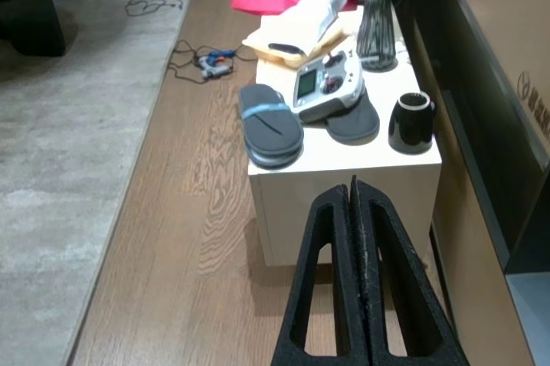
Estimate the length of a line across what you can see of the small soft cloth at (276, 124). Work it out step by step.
Real size ≈ 11.3 cm
Opposite edges: (243, 130), (297, 121)
Size in the image = √((297 − 243)² + (130 − 121)²) = 55 px
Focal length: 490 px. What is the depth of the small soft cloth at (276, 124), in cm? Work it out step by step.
Depth = focal length × real size ÷ size in the image = 490 × 11.3 ÷ 55 = 100.7 cm
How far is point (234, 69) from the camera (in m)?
2.019
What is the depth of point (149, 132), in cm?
175.7
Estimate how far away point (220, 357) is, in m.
1.142
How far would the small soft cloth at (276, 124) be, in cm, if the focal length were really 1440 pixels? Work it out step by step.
Depth = focal length × real size ÷ size in the image = 1440 × 11.3 ÷ 55 = 295.9 cm
